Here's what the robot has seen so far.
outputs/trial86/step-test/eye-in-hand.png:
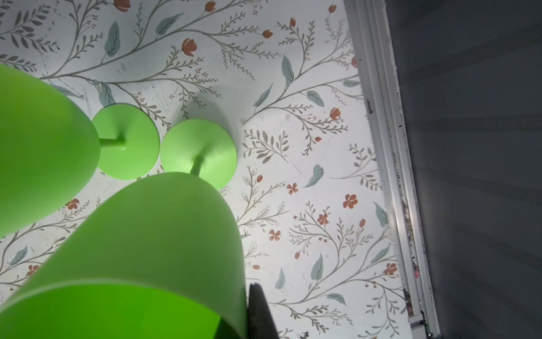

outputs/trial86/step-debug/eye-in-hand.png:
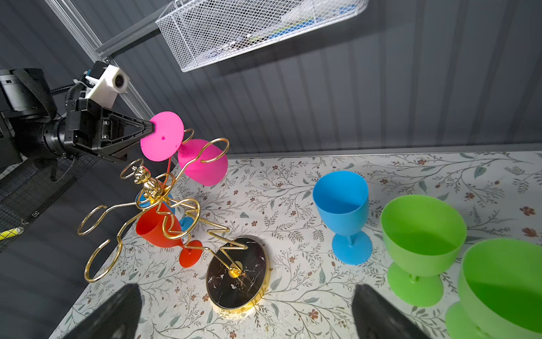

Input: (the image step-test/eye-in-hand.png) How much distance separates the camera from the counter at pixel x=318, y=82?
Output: I'd say 238 millimetres.
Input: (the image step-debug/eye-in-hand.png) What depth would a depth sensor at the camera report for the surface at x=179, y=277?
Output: Roughly 547 millimetres.
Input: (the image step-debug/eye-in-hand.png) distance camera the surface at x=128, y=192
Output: Depth: 805 millimetres.
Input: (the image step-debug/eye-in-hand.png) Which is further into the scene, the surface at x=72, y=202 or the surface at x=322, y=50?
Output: The surface at x=72, y=202, by depth.
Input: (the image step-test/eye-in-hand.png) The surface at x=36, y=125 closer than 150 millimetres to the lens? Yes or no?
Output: yes
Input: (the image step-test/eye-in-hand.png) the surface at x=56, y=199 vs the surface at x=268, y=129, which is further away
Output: The surface at x=268, y=129 is the more distant one.
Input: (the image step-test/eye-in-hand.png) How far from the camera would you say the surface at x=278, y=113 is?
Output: About 236 millimetres from the camera.
